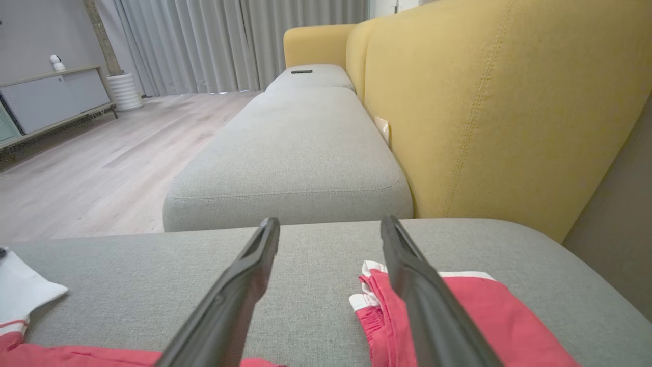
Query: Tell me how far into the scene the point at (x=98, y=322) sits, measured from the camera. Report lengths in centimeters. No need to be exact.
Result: Roughly 23 cm.
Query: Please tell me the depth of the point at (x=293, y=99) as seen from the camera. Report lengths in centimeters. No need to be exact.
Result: Somewhere near 108 cm.
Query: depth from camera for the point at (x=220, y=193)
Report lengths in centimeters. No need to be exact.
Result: Depth: 53 cm.
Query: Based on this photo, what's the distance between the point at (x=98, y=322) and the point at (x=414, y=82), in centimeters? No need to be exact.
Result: Best guess: 67 cm.
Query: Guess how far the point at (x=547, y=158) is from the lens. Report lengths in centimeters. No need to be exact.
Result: It's about 40 cm away.
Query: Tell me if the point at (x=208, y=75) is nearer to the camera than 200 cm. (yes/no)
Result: No
